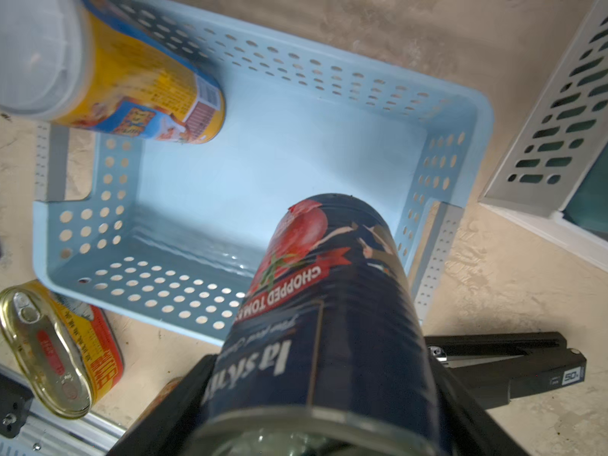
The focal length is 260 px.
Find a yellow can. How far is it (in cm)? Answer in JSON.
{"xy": [58, 334], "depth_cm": 26.6}
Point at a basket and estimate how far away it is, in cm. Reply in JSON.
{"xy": [339, 122], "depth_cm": 24.6}
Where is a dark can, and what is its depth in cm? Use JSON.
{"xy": [321, 382], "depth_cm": 5.4}
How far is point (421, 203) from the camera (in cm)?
22.1
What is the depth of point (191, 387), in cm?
7.6
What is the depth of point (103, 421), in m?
0.334
